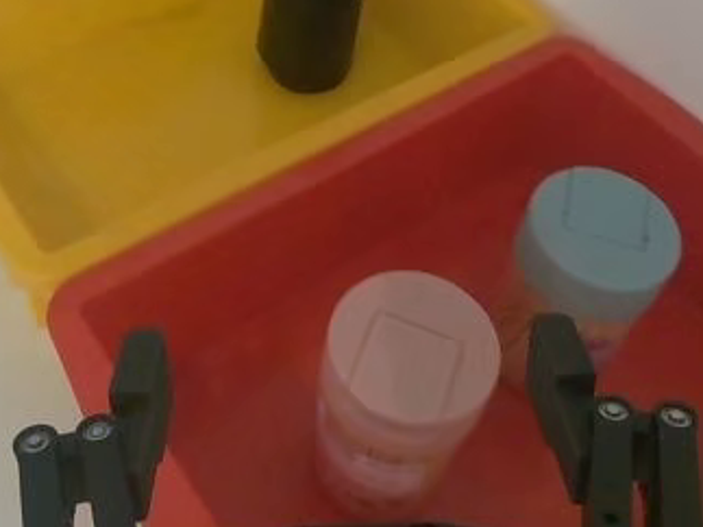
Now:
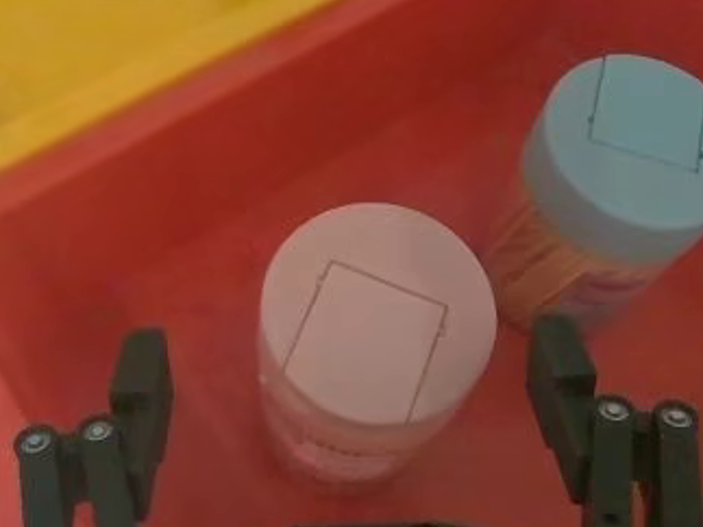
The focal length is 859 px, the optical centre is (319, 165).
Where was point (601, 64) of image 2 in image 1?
[570, 173]
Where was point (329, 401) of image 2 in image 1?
[381, 408]
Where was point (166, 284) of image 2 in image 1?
[229, 354]
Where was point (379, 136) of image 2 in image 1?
[397, 239]
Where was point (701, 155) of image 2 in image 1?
[647, 238]
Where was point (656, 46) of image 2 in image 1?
[614, 168]
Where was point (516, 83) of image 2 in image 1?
[505, 199]
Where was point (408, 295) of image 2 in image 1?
[435, 333]
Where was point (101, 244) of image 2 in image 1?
[185, 315]
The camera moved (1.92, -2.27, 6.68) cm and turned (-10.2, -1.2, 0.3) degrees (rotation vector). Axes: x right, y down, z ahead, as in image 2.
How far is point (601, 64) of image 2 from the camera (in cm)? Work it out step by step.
In image 1: (570, 173)
Lens distortion: small
Corrected for the turn = (570, 173) rotated by (10.2, 1.2, -0.3) degrees = (593, 17)
Parallax in y = 17 - 64 = -47 px
Pixels from centre = 17 - 165 = -148 px
Depth = (focal length * move down - pixels from centre * move ahead) / parallax = (859 * (-2.27) - (-148) * 6.68) / (-47) = (-1949.93 - (-988.64)) / (-47) = -961.29 / (-47) = 20.5 cm
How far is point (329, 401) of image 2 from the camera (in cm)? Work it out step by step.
In image 1: (381, 408)
Lens distortion: small
Corrected for the turn = (381, 408) rotated by (10.2, 1.2, -0.3) degrees = (398, 249)
Parallax in y = 249 - 401 = -152 px
Pixels from centre = 249 - 165 = 84 px
Depth = (focal length * move down - pixels from centre * move ahead) / parallax = (859 * (-2.27) - 84 * 6.68) / (-152) = (-1949.93 - 561.12) / (-152) = -2511.05 / (-152) = 16.5 cm
